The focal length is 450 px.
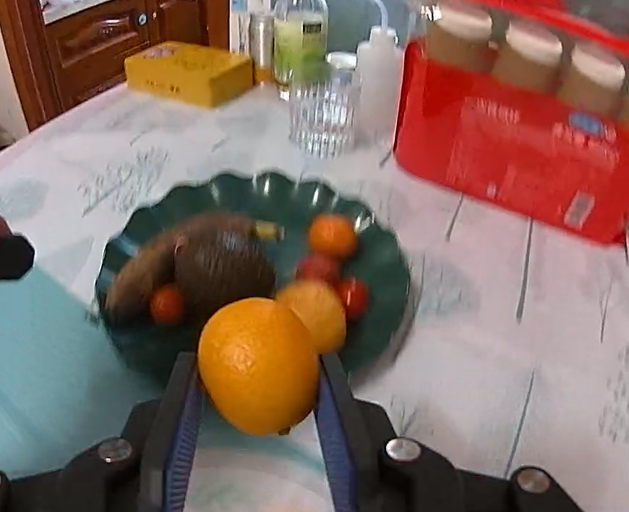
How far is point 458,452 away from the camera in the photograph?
0.267 m

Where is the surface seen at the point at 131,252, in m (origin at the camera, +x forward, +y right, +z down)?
(0.347, -0.152, -0.003)

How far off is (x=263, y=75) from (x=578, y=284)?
0.510 m

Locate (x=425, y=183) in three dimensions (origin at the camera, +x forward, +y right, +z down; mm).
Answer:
(478, 125, -79)

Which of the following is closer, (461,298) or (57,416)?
(57,416)

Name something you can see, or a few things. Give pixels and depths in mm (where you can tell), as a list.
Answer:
- clear glass (323,116)
- yellow box (186,72): 556 mm
- long brown fruit (139,276): 303 mm
- small tangerine (332,235): 354 mm
- brown avocado (225,267): 289 mm

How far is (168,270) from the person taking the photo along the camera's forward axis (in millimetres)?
319

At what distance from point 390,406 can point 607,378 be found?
202 millimetres

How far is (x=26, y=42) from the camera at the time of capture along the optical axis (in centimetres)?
96.1

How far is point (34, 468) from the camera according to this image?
224 mm

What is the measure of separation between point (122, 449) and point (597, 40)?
0.442m

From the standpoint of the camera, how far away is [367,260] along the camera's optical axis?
367 millimetres

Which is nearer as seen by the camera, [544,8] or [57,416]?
[57,416]

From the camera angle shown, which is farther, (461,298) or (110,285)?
(461,298)

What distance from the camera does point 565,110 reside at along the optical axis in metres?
0.342

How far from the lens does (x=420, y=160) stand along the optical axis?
463 millimetres

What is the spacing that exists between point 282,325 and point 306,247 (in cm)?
26.9

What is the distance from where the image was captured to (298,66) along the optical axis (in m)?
0.566
